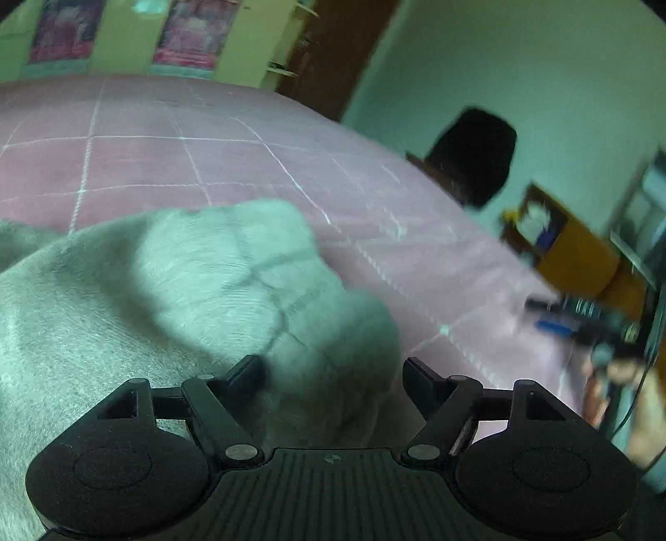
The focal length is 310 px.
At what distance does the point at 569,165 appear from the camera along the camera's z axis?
5.084 ft

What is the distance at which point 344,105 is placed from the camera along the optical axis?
105.34 inches

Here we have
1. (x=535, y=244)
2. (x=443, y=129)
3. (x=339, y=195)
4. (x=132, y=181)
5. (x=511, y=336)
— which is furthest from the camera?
(x=443, y=129)

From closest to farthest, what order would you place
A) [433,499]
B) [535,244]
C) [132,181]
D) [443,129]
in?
[433,499]
[132,181]
[535,244]
[443,129]

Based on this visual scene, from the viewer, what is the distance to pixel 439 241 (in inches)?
21.22

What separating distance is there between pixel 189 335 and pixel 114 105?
2.212ft

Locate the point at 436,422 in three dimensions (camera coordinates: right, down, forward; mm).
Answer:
(28, 35, 75)

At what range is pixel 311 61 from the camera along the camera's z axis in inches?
82.67

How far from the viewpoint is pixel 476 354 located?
1.060 feet

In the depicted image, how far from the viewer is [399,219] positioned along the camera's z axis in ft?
1.754

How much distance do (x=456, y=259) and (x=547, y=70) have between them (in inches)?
87.15

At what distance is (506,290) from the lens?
1.686ft

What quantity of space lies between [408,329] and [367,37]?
9.722 feet

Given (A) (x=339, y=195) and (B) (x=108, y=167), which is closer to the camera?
(B) (x=108, y=167)

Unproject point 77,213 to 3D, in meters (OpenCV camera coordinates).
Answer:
(-0.262, -0.078, 0.238)

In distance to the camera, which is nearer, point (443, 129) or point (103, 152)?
point (103, 152)

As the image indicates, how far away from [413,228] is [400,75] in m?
2.554

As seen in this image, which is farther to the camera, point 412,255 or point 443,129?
point 443,129

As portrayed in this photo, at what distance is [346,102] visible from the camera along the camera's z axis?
8.714 feet

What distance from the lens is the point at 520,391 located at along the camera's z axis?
8.4 centimetres

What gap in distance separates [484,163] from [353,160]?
1.564 meters

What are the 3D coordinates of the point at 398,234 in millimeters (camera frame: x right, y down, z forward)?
(104, -86, 483)

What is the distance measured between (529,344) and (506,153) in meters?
1.913
